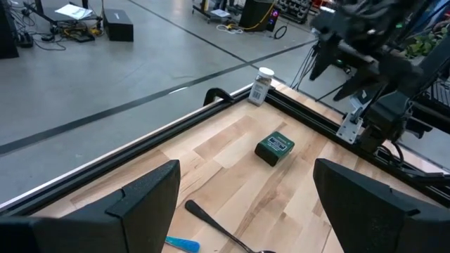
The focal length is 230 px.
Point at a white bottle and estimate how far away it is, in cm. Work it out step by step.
Position in the image: (263, 80)
Endpoints: (254, 103), (268, 68)
Span in pixels = √((268 − 254)² + (103 − 68)²) = 38 px
Real span ≈ 10.9 cm
Distance = focal length × real span / span in pixels = 230 × 10.9 / 38 = 66.0 cm
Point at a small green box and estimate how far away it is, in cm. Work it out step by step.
Position in the image: (274, 147)
Endpoints: (264, 139), (284, 156)
Span in pixels = √((284 − 264)² + (156 − 139)²) = 26 px
Real span ≈ 6.0 cm
Distance = focal length × real span / span in pixels = 230 × 6.0 / 26 = 53.1 cm
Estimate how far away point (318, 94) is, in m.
2.93
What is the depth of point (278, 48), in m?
4.12
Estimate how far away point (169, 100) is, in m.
2.12
